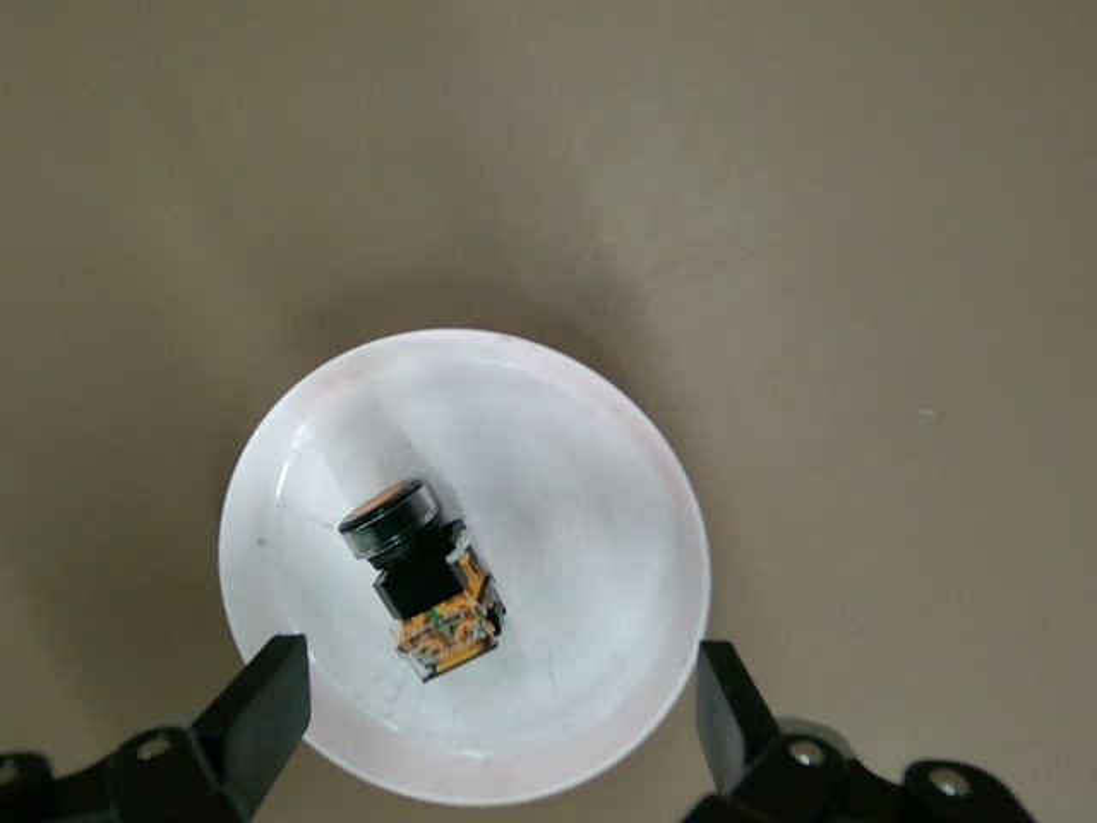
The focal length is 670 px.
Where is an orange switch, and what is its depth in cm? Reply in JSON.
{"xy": [420, 578], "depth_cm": 22.8}
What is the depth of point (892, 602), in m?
0.250
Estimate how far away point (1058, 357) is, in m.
0.232
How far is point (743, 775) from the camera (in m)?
0.101
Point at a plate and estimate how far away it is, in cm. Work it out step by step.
Pixel: (583, 498)
Edge pixels: (319, 369), (613, 763)
Span in the image = √((613 - 319)² + (763 - 369)²) = 492 px
Real span ≈ 18.2 cm
Distance = focal length × real span / span in the image = 670 × 18.2 / 492 = 24.8 cm
